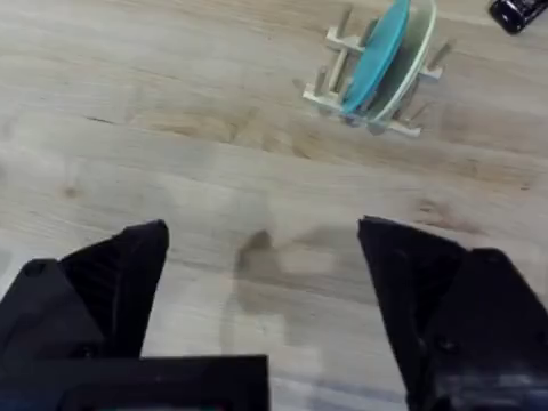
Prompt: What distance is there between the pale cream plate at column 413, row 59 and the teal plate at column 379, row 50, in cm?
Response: about 3.6 centimetres

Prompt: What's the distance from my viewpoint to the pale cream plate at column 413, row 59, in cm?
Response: about 33.8 centimetres

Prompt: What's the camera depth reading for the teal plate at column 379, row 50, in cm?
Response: about 36.1 centimetres

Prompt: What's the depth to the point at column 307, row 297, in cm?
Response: about 42.9 centimetres

